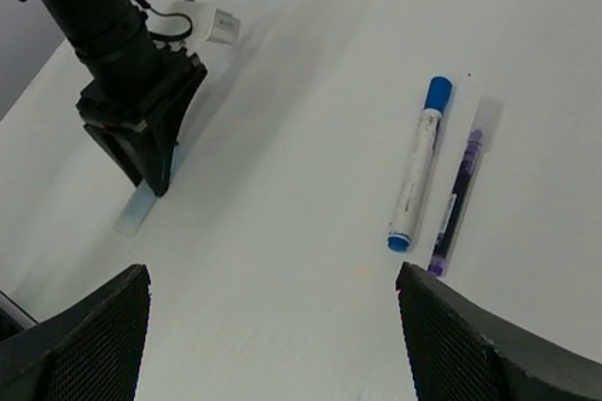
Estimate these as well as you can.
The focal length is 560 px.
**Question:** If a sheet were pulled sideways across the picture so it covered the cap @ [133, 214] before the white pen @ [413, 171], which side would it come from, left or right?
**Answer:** Left.

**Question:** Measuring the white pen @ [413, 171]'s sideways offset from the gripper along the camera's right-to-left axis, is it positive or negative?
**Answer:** Negative.

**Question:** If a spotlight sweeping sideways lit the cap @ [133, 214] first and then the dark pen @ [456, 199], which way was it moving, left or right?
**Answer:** Right.

